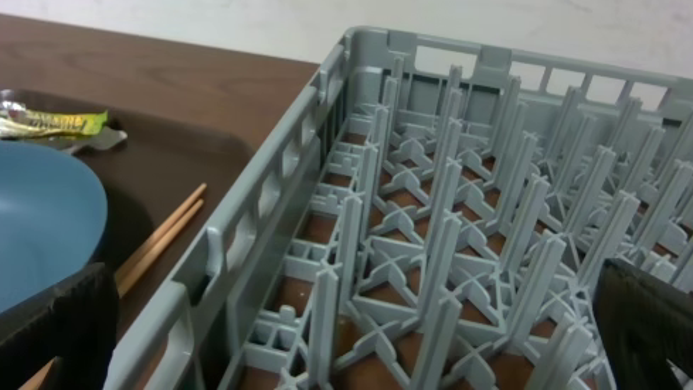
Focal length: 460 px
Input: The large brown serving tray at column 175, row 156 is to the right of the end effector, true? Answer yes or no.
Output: no
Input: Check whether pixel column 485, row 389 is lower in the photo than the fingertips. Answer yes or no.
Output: yes
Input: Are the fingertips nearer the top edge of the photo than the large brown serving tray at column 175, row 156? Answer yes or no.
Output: no
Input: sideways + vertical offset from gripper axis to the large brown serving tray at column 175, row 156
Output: left: 169 mm; down: 119 mm
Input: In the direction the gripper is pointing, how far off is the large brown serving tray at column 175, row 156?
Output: 292 mm
